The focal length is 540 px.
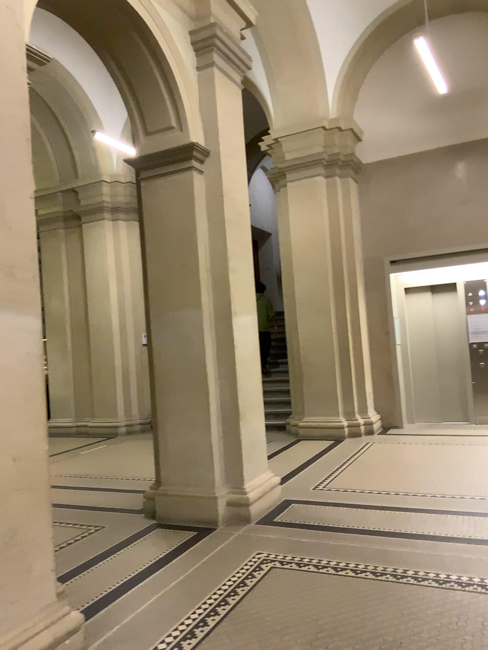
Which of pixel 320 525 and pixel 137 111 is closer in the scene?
pixel 320 525

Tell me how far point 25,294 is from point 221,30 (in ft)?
11.1

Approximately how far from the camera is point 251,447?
4781mm

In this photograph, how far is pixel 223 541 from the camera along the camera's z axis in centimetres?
403

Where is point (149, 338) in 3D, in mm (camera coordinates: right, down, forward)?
(-798, 170, 4629)

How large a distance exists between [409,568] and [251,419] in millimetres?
1863

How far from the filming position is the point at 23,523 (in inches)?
99.2

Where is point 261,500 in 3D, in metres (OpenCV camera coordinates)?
(0.17, 1.63, 4.82)

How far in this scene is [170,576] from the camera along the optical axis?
3492mm

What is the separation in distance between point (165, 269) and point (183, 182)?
0.77 m

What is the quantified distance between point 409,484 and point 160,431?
2.31 metres

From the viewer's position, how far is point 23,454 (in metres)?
2.53

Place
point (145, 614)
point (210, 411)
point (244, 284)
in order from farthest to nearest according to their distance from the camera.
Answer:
point (244, 284) > point (210, 411) > point (145, 614)

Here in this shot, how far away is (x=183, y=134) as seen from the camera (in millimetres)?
4633

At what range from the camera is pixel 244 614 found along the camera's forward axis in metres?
2.94

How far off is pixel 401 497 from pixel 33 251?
362cm

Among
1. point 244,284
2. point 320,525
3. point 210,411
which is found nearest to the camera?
point 320,525

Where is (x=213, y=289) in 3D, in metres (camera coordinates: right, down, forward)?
(-0.26, -0.25, 4.74)

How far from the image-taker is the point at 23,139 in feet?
8.91

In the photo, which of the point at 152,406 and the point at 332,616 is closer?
the point at 332,616

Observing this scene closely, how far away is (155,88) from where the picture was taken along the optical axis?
14.9 ft

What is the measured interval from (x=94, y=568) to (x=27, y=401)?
1720mm

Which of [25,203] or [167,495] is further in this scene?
[167,495]
